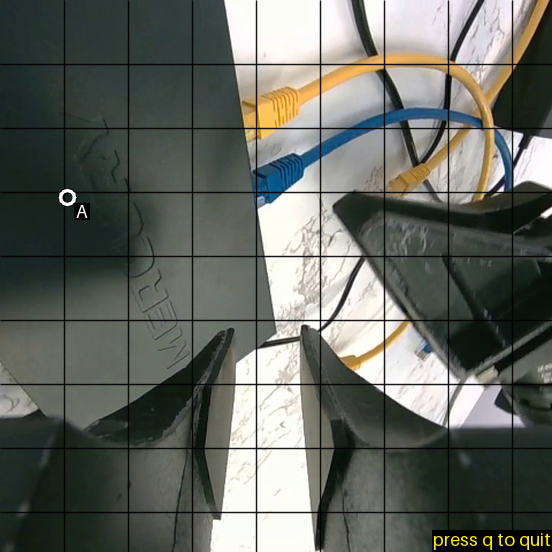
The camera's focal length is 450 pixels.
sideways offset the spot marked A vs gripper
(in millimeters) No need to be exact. 53 to the left
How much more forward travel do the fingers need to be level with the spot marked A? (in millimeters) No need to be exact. 14
